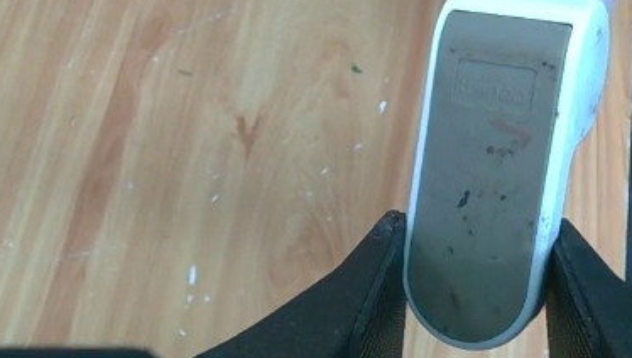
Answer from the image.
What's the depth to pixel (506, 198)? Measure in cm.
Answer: 12.2 cm
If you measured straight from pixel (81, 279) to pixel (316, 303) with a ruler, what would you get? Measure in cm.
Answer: 29.2 cm
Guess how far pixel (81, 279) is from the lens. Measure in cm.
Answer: 37.0 cm
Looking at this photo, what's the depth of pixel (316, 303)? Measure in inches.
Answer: 3.9 in
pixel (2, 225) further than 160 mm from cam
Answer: yes
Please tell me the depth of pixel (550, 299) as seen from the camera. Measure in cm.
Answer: 11.9 cm
